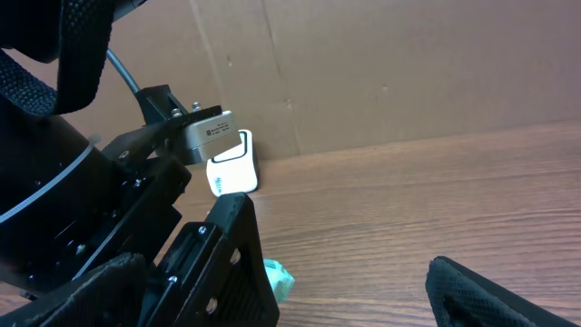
1. distance from camera to point (113,118)? Roughly is fine.
Point (113,118) appears at a camera distance of 0.75 m.
2. At what distance from the camera does point (550,202) appear? Roughly is fine.
From the viewpoint of this photo, point (550,202) is 0.35 m away.
3. Need depth of point (38,273) from the camera. Roughly is fine.
From where the picture was taken, point (38,273) is about 0.10 m away.
4. quick check: point (138,233) or point (347,167) closer to cam?
In the comparison between point (138,233) and point (347,167), the closer to the camera is point (138,233).
5. What is the distance between the camera and point (346,133)? Roughly is fine.
The camera is separated from point (346,133) by 0.61 m.
6. Give me the range from the camera to point (360,247). Roughly is fine.
The depth of point (360,247) is 0.36 m.
